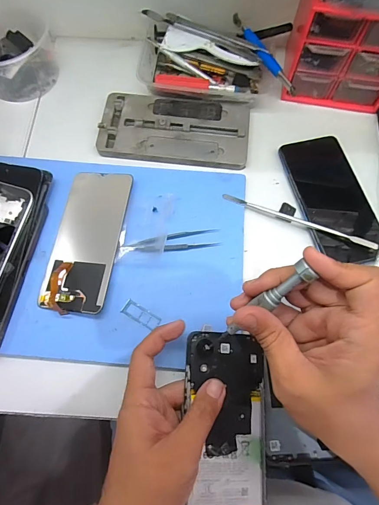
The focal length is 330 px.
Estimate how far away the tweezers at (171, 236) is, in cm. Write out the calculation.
Edges: (123, 249), (214, 229)
Real span across the line of sight: about 9.8 cm
Apparent span = sqrt((214 - 123)^2 + (249 - 229)^2) = 93 px
Depth = focal length * real span / apparent span = 330 * 9.8 / 93 = 34.8 cm
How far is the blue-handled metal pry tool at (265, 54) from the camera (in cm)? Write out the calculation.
Edges: (232, 15), (294, 93)
Real span across the line of sight: about 12.0 cm
Apparent span = sqrt((294 - 232)^2 + (93 - 15)^2) = 100 px
Depth = focal length * real span / apparent span = 330 * 12.0 / 100 = 39.6 cm
